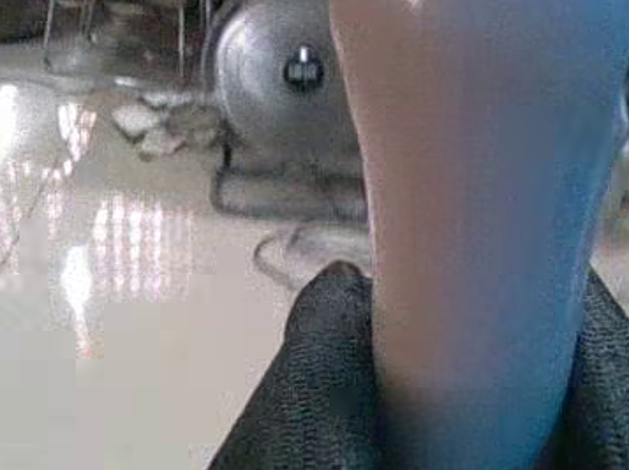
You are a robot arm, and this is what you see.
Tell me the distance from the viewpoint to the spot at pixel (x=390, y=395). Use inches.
2.7
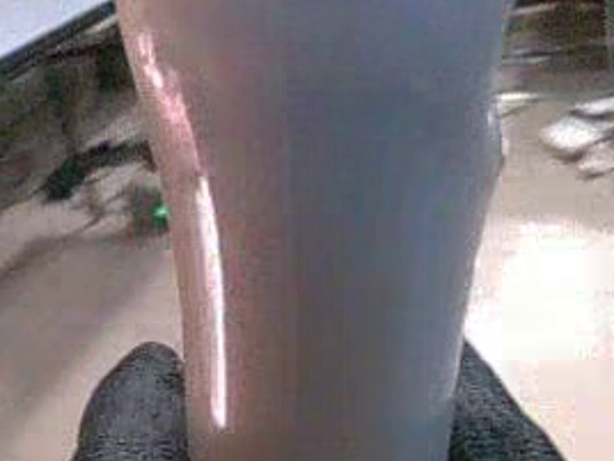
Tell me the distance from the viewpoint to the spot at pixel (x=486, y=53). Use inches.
2.5
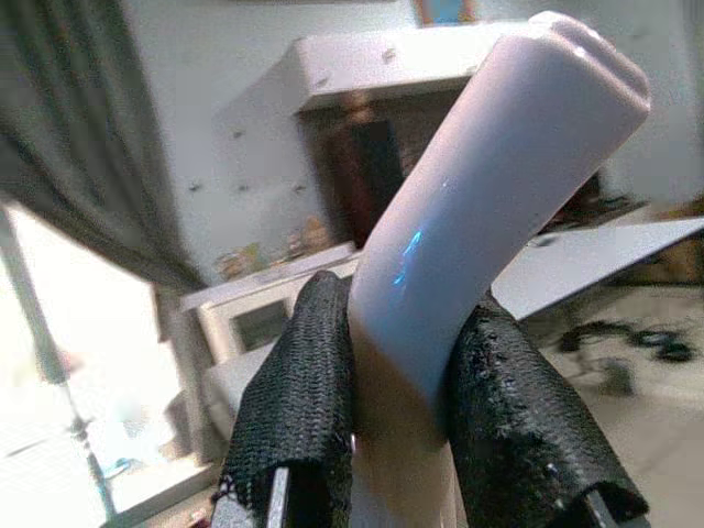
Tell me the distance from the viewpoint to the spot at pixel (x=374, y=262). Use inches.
3.0
